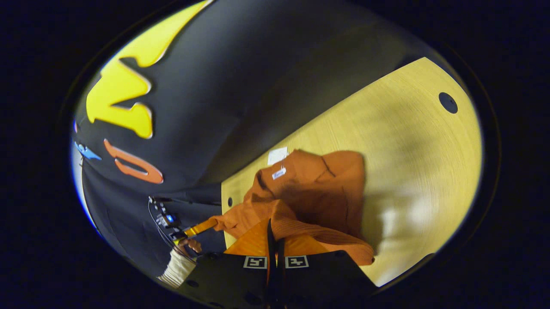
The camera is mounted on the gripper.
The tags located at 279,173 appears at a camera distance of 35cm.
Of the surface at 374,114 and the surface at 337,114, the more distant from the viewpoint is the surface at 337,114.
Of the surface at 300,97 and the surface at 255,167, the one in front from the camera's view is the surface at 300,97.
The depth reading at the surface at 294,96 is 21cm.
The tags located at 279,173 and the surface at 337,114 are 22cm apart.
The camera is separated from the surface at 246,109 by 22cm.
